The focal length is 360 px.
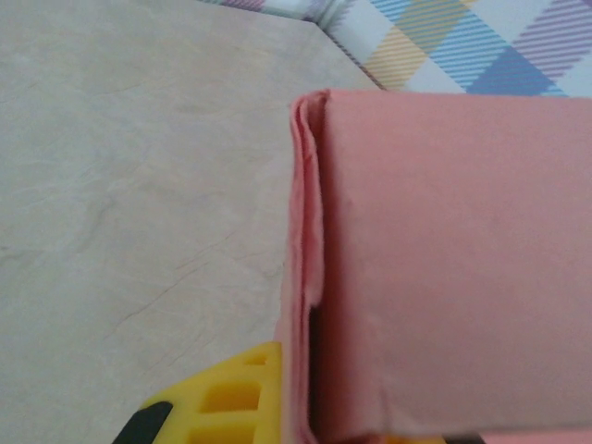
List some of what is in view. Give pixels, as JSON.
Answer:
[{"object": "doubled pink card", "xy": [445, 269]}]

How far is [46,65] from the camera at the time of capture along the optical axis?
0.839ft

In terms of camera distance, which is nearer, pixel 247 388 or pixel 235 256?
pixel 247 388

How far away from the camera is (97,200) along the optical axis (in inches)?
8.36

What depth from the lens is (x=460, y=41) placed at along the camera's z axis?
1.940 ft

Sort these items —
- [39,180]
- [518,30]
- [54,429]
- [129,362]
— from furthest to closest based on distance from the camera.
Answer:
[518,30] → [39,180] → [129,362] → [54,429]

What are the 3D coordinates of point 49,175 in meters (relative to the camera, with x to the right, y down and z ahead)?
(-0.138, -0.027, 0.206)

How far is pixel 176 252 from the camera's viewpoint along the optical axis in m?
0.219

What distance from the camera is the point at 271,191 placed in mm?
301

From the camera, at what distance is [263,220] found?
0.274 m

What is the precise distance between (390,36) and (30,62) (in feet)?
1.929

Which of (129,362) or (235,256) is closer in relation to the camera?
(129,362)

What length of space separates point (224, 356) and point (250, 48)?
38.5 cm

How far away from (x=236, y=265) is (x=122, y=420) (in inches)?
4.17

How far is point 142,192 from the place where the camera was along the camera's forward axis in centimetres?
23.2

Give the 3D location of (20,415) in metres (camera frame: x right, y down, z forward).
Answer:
(-0.104, 0.074, 0.139)

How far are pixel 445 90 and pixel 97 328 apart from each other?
64.5cm

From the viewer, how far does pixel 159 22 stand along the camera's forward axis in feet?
1.227
